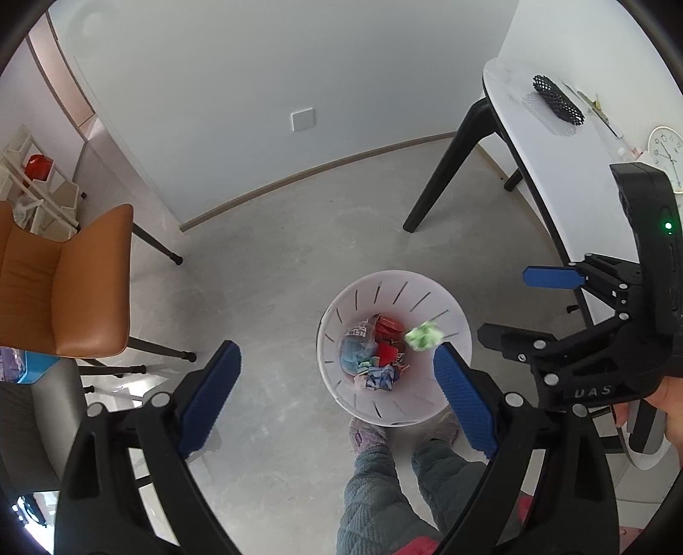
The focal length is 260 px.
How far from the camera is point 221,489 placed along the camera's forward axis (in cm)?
69.7

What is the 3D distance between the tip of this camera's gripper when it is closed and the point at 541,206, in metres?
0.30

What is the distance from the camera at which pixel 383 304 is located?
21.18 inches

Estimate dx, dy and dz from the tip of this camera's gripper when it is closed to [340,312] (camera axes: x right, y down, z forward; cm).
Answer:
(0.6, 2.6, 33.1)

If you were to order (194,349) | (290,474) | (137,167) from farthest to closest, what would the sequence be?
(194,349)
(290,474)
(137,167)

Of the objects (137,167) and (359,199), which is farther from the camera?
(359,199)

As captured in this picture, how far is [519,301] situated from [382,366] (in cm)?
84.3

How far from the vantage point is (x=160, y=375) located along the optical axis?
837 millimetres

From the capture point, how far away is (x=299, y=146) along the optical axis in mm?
977

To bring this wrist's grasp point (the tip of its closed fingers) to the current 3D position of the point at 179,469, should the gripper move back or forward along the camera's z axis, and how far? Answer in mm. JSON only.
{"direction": "back", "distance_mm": 87}

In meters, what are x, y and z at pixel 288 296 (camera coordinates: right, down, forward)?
(-0.178, 0.070, 0.966)

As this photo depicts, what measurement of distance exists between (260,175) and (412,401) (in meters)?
1.00

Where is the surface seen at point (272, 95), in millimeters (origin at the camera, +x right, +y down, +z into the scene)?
(-211, -606, 702)

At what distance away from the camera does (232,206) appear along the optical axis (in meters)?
1.08

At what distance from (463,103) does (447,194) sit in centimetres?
56.4

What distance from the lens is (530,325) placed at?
3.118 ft

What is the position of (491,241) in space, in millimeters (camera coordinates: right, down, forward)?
(735, -171, 1082)

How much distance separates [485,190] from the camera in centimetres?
119.1

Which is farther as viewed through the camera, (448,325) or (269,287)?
(269,287)

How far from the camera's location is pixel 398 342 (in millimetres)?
617

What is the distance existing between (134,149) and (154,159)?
0.09 m

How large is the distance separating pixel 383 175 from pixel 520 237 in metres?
0.77

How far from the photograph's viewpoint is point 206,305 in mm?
941

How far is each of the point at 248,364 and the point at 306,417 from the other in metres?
0.28

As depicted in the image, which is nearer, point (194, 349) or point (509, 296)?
point (194, 349)

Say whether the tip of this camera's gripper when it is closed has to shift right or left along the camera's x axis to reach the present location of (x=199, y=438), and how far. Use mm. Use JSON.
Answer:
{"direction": "left", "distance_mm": 46}

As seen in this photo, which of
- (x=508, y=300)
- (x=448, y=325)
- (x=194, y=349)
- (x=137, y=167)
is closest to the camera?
(x=448, y=325)
